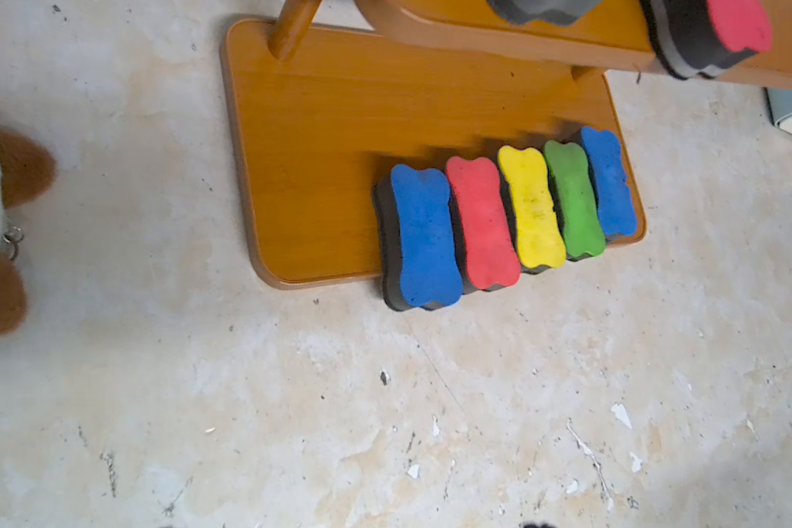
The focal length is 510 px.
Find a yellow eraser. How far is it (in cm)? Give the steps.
Location: (523, 164)
Endpoints: (519, 149), (544, 267)
Apparent size = sqrt((544 - 519)^2 + (267 - 149)^2) = 121 px
True size: about 6.8 cm
Distance from the camera = focal length * true size / apparent size = 510 * 6.8 / 121 = 28.7 cm
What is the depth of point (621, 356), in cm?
35.3
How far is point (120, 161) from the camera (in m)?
0.235
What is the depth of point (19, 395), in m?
0.198
